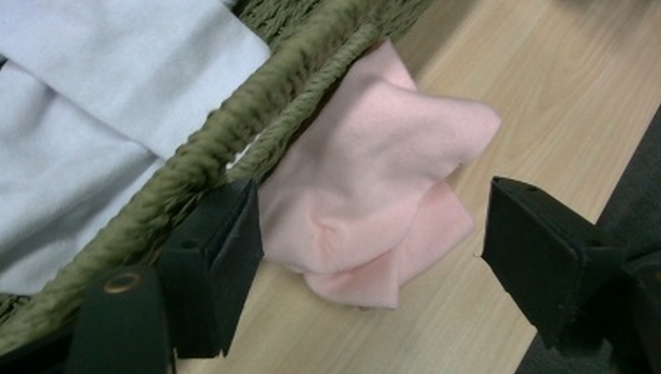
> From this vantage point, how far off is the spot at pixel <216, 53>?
18.4 centimeters.
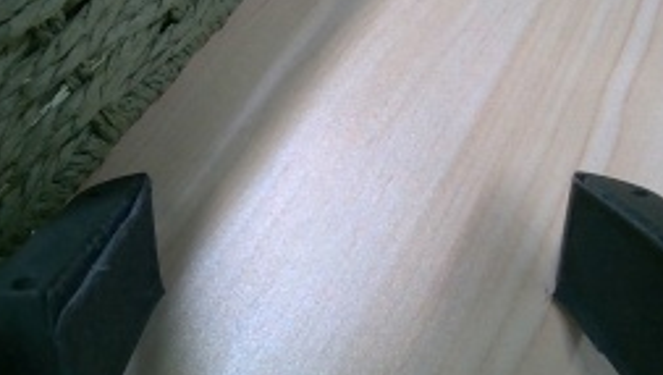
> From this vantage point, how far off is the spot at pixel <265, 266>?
10.3 centimeters.
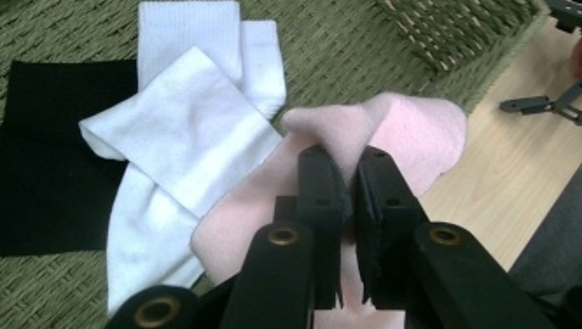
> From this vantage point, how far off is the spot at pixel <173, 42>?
26.2 centimeters.
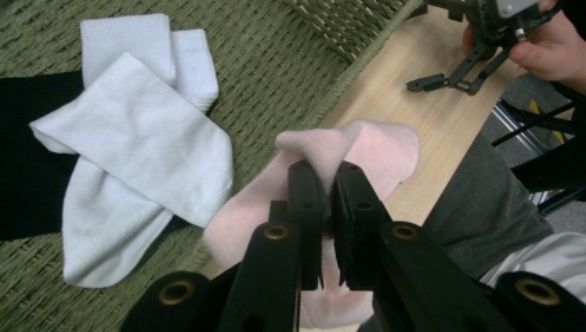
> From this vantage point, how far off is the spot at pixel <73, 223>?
20.3 centimeters.
